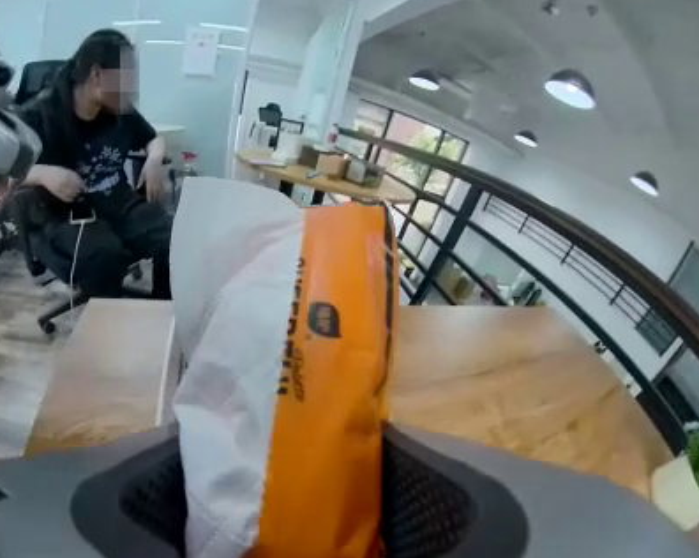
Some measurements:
When pixel [290, 156] and pixel [193, 142] are compared by camera distance, the farther is pixel [193, 142].
Pixel [332, 382] sits 3 inches from the camera.
The picture puts pixel [334, 297] at a depth of 4 inches.
Looking through the camera, pixel [458, 405] is about 12 inches away.
From the lens, pixel [214, 101] is about 87 inches away.
